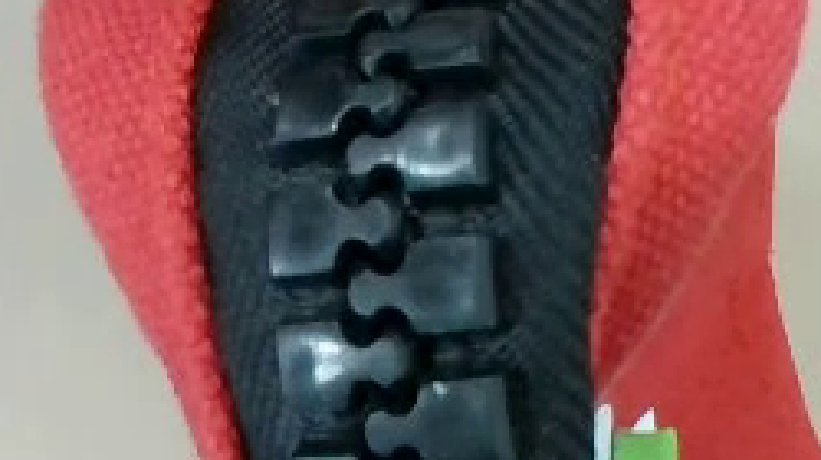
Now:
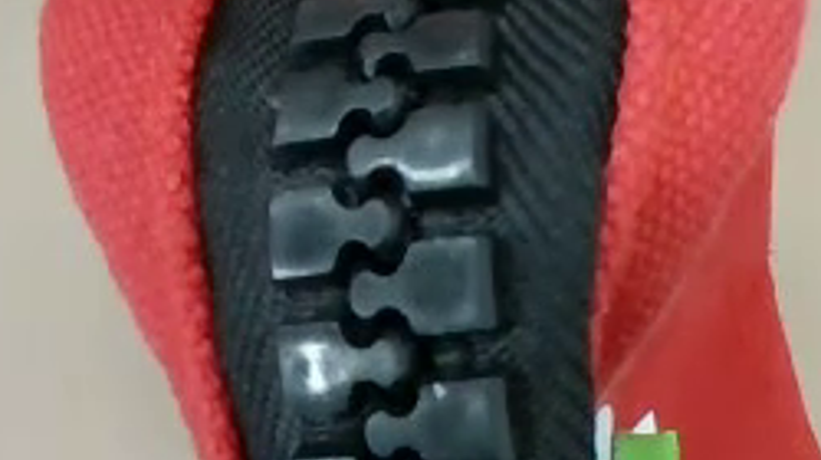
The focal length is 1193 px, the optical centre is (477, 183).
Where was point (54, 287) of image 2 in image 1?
hidden
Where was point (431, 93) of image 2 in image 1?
on the gripper
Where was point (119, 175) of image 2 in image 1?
on the gripper
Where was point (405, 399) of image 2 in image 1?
on the gripper
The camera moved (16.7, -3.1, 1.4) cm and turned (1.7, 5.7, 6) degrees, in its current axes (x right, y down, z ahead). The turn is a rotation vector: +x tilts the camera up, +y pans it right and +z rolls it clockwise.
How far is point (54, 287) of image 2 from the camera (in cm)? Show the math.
Same point in image 1: hidden, so can't triangulate
Estimated depth ~ 35.7 cm
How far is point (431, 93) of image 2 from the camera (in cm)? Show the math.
Same point in image 1: it moves with the camera, so can't triangulate
Estimated depth ~ 6.8 cm
